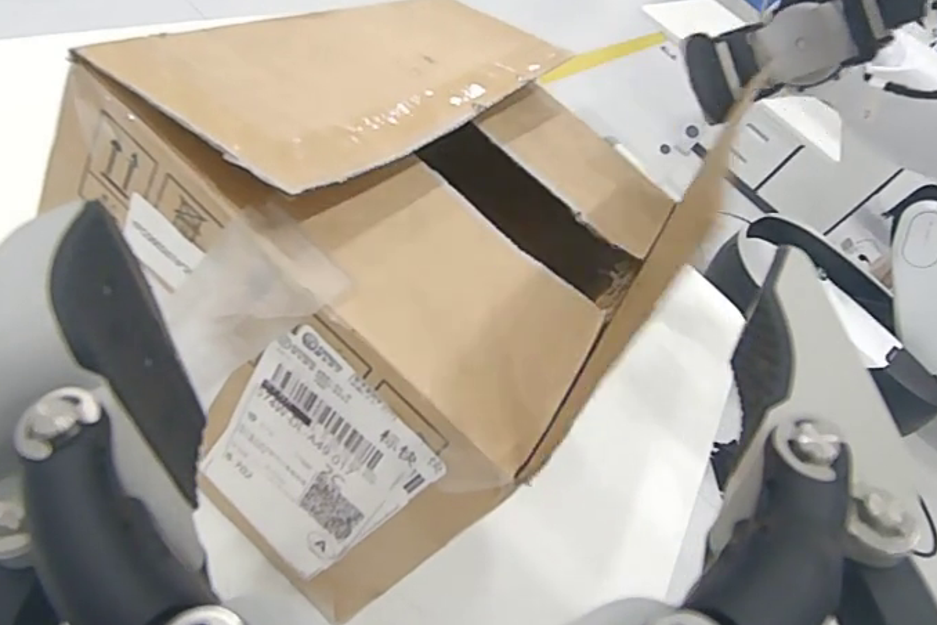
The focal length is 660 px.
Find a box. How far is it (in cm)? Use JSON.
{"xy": [494, 249], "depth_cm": 29.3}
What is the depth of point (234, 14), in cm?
193.5
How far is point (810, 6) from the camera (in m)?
0.41
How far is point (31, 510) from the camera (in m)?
0.07
